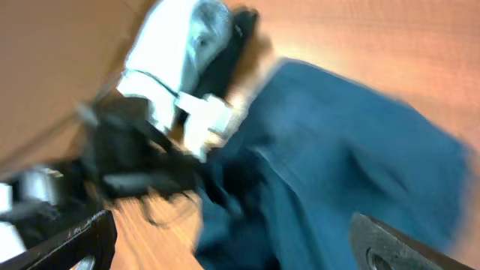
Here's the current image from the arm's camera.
To be level with the cloth near <334, 153>, the gripper must still advance 19.5 cm.
For the fingers to line up with the cloth near <334, 153>, the hand should shift 11.9 cm right.
